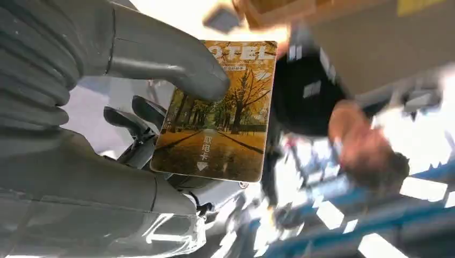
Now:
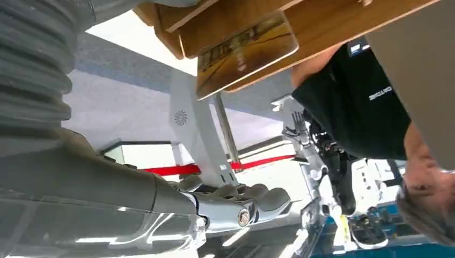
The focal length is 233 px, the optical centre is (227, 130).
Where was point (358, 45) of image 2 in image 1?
[298, 47]
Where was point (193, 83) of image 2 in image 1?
hidden
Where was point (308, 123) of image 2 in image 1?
hidden
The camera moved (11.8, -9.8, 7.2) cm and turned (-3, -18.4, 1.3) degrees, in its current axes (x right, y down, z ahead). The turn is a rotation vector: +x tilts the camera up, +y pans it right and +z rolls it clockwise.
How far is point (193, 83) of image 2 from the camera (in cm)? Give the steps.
In image 1: hidden, so can't triangulate
Depth by eye ~ 140.5 cm
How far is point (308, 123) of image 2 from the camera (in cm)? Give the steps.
In image 1: hidden, so can't triangulate
Depth by eye ~ 189.6 cm
